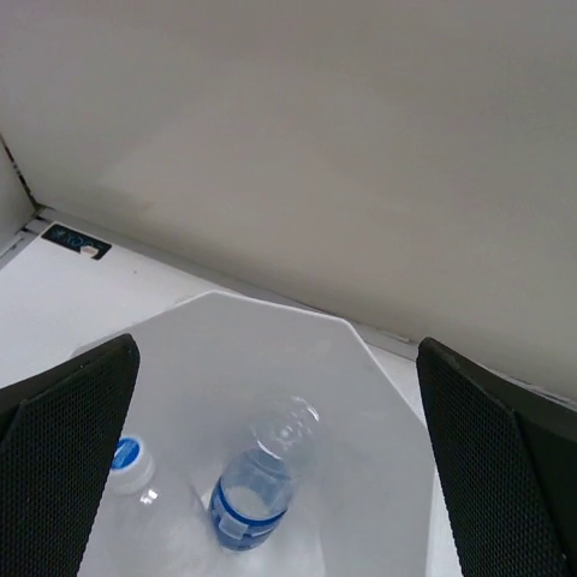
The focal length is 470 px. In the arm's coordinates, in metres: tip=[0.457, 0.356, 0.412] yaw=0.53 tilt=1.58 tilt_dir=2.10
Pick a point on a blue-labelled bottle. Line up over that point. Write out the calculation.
Blue-labelled bottle: pixel (256, 486)
Where the gripper would land: (278, 557)
Error right in the picture: about -0.019 m
Error up in the picture: about 0.043 m
Picture right, in the arm's axes = (cos(yaw), sin(yaw)) = (cos(0.53), sin(0.53)) = (0.863, 0.506)
Picture up, in the arm's axes = (-sin(yaw), cos(yaw)) = (-0.506, 0.863)
Move = error right * picture right + error up * picture up = -0.019 * (0.863, 0.506) + 0.043 * (-0.506, 0.863) = (-0.038, 0.027) m
Goal = tip + move = (0.457, 0.356) + (-0.038, 0.027) = (0.419, 0.383) m
Distance to move = sqrt((-0.038)^2 + 0.027^2) = 0.047 m
Lined up before moving (within 0.02 m)? 0.047 >= 0.02, so no
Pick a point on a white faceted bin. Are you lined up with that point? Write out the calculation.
White faceted bin: pixel (221, 351)
Where the gripper would land: (278, 557)
Error right in the picture: about -0.041 m
Error up in the picture: about 0.091 m
Picture right, in the arm's axes = (cos(yaw), sin(yaw)) = (cos(0.53), sin(0.53)) = (0.863, 0.506)
Picture up, in the arm's axes = (-sin(yaw), cos(yaw)) = (-0.506, 0.863)
Move = error right * picture right + error up * picture up = -0.041 * (0.863, 0.506) + 0.091 * (-0.506, 0.863) = (-0.081, 0.058) m
Goal = tip + move = (0.457, 0.356) + (-0.081, 0.058) = (0.376, 0.414) m
Distance to move = sqrt((-0.081)^2 + 0.058^2) = 0.100 m
Lined up (within 0.02 m)? 0.100 >= 0.02, so no
